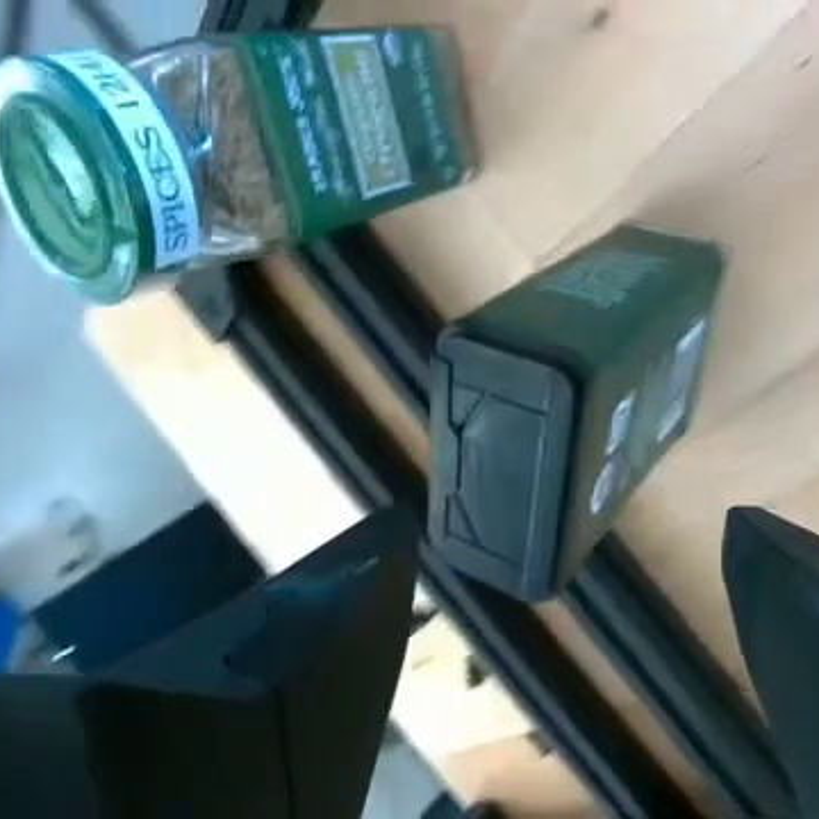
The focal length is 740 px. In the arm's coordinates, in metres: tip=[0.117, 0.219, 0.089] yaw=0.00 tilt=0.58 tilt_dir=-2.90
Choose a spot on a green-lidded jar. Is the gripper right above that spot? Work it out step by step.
Green-lidded jar: at (189, 155)
Where the gripper would land: (753, 331)
Gap right in the picture ≈ -0.083 m
Gap up in the picture ≈ 0.049 m
Picture right, in the arm's axes = (cos(yaw), sin(yaw)) = (cos(0.00), sin(0.00)) = (1.000, 0.000)
Picture up, in the arm's axes = (-sin(yaw), cos(yaw)) = (0.000, 1.000)
Move = gap right * picture right + gap up * picture up = -0.083 * (1.000, 0.000) + 0.049 * (0.000, 1.000) = (-0.083, 0.049) m
Goal = tip + move = (0.117, 0.219) + (-0.083, 0.049) = (0.034, 0.268) m
Distance to move = sqrt((-0.083)^2 + 0.049^2) = 0.096 m
Lined up (within 0.02 m)? 0.096 >= 0.02, so no
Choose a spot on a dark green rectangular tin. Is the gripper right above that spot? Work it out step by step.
Dark green rectangular tin: at (567, 365)
Where the gripper would land: (753, 331)
Gap right in the picture ≈ -0.007 m
Gap up in the picture ≈ 0.022 m (as if seen from straight overhead; perspective puts the point's pixel below the landing spot)
Picture right, in the arm's axes = (cos(yaw), sin(yaw)) = (cos(0.00), sin(0.00)) = (1.000, 0.000)
Picture up, in the arm's axes = (-sin(yaw), cos(yaw)) = (0.000, 1.000)
Move = gap right * picture right + gap up * picture up = -0.007 * (1.000, 0.000) + 0.022 * (0.000, 1.000) = (-0.007, 0.022) m
Goal = tip + move = (0.117, 0.219) + (-0.007, 0.022) = (0.110, 0.241) m
Distance to move = sqrt((-0.007)^2 + 0.022^2) = 0.023 m
Lined up (within 0.02 m)? 0.023 >= 0.02, so no
